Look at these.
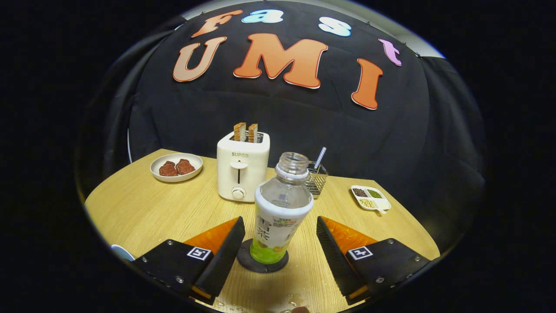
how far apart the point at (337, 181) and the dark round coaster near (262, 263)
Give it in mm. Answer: 456
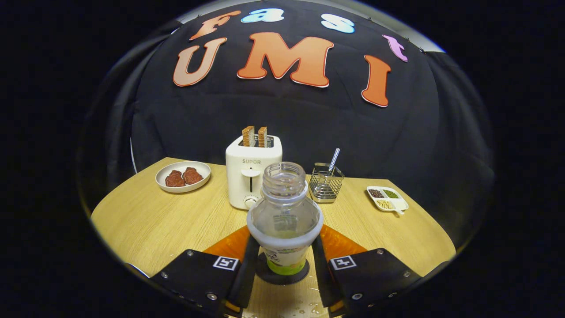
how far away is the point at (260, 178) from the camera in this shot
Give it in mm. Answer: 265
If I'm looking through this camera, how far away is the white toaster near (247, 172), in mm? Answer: 255
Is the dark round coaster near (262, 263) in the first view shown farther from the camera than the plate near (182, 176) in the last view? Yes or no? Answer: no
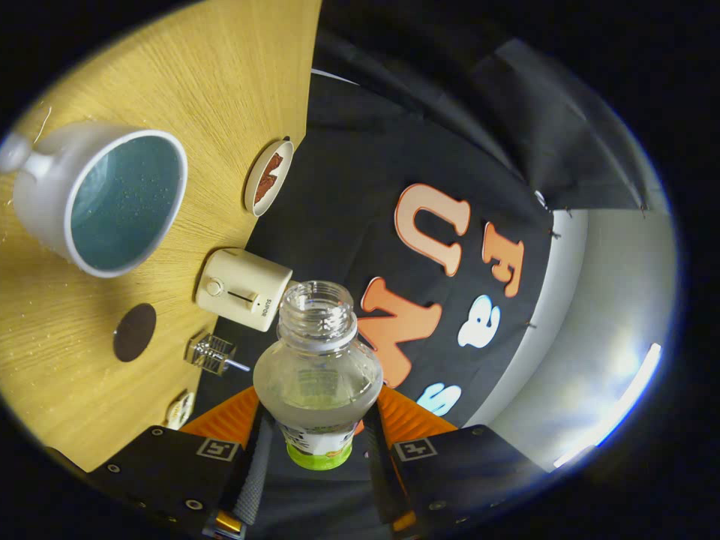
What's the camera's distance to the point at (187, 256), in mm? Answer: 299
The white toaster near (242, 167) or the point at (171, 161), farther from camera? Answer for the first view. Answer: point at (171, 161)
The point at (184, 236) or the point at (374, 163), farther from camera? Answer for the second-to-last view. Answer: point at (374, 163)
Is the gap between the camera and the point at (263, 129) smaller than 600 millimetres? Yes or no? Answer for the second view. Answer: yes
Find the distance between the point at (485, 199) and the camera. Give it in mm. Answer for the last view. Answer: 904
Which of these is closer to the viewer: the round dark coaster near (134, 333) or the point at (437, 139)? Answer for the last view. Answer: round dark coaster near (134, 333)
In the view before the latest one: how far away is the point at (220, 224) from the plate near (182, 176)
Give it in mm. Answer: 240
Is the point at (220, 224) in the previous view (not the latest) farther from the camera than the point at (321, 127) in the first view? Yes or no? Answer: no
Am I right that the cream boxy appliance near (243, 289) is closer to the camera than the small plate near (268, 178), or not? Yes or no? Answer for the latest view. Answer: yes
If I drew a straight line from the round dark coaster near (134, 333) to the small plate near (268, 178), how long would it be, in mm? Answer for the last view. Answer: 438
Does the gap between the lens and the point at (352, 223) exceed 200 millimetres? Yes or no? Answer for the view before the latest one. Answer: yes
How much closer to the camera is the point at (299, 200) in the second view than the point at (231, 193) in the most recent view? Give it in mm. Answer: 272
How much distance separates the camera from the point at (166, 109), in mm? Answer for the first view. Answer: 491
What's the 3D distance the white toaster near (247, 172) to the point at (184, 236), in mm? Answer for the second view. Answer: 191
